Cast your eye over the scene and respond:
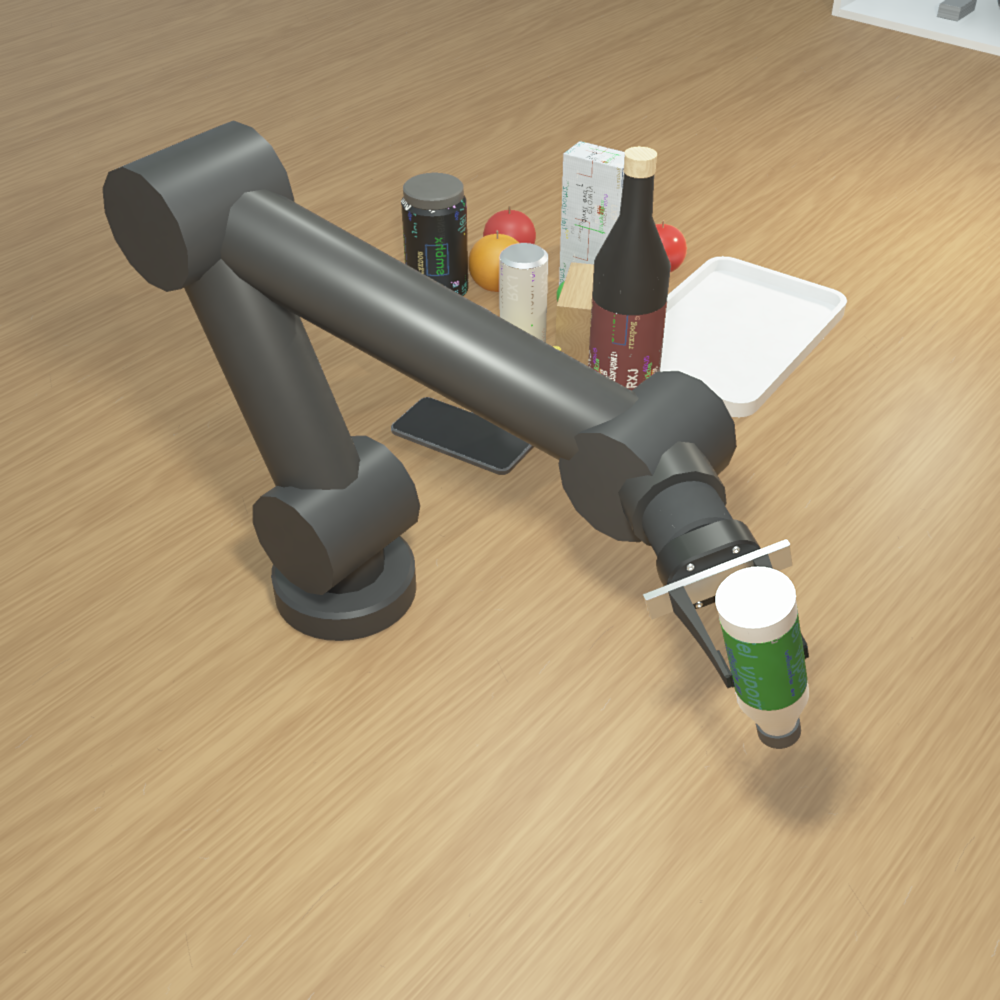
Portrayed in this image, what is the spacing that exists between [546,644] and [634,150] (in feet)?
1.524

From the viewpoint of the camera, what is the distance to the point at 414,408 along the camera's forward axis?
1304 millimetres

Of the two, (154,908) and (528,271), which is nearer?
(154,908)

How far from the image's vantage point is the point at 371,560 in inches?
41.04

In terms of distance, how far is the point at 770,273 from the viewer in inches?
59.20

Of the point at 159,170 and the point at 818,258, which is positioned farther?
the point at 818,258

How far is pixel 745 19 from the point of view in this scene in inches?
89.00

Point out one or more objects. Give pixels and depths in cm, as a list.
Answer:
- bottle [765, 652]: 73.4 cm

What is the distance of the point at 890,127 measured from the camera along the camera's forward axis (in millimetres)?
1883

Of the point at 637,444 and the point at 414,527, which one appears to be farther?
the point at 414,527

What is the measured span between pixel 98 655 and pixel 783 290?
929mm

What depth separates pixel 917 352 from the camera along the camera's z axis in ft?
4.591

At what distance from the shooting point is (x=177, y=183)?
0.871 meters

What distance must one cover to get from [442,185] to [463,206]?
3.5 centimetres

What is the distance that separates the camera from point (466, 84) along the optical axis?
2.022 m

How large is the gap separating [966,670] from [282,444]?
609mm

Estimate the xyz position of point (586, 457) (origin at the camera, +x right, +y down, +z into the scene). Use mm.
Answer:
(66, -33, 921)

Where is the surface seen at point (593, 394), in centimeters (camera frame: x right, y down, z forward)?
(7.2, -8.1, 91.7)
